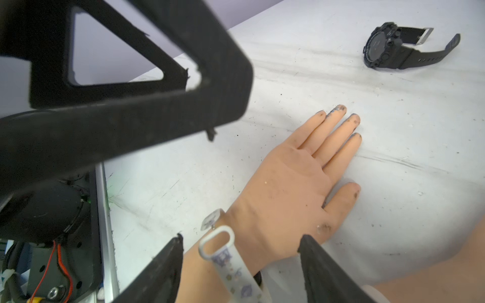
For 'the gripper does not have the black watch at pixel (x=386, y=53) on its ___ side' to be inaccurate in the camera view, which word goes in the blank, left or right?
A. left B. right
Answer: B
Trimming the picture strip by strip from its top, does the thin white strap at pixel (x=235, y=275) survive longer than the black watch at pixel (x=386, y=53)?
A. no B. yes
Answer: B
Suppose the black watch at pixel (x=386, y=53) was accidentally set down in the thin white strap at pixel (x=235, y=275)'s spot. To return it, should it go left or right in this view?
A. right B. left
Answer: A
If the black watch at pixel (x=386, y=53) and the thin white strap at pixel (x=235, y=275) swapped places, would the black watch at pixel (x=386, y=53) end up closer to the camera than it is now?
A. yes B. no
Answer: A
